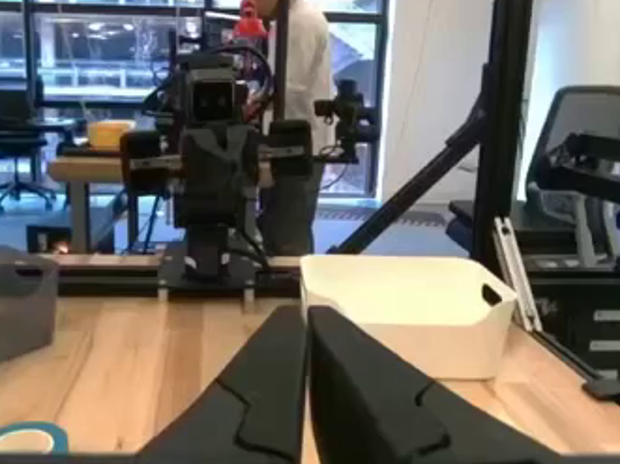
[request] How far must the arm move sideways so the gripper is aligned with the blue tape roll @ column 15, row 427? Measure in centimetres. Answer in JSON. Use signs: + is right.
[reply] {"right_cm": -19.1}
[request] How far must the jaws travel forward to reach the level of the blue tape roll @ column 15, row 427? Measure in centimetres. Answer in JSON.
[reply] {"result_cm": 28.4}
